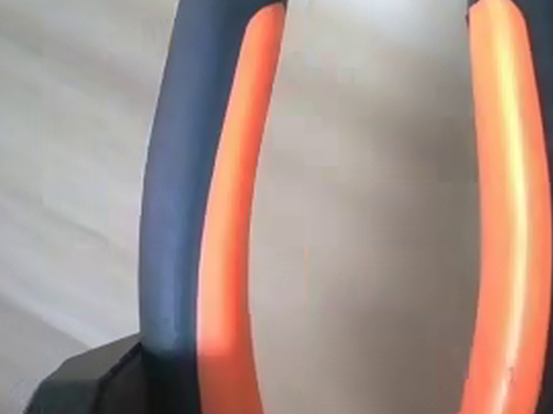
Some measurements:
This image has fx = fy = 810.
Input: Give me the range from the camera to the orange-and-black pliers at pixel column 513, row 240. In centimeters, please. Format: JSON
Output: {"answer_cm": 8.6}
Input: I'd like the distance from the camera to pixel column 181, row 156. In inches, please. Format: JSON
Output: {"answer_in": 3.5}
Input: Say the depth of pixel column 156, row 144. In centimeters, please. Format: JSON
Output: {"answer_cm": 9.2}
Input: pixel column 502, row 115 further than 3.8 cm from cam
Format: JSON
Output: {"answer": true}
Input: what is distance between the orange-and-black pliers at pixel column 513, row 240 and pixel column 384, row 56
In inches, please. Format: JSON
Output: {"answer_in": 2.8}
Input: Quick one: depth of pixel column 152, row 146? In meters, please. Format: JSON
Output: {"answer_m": 0.092}
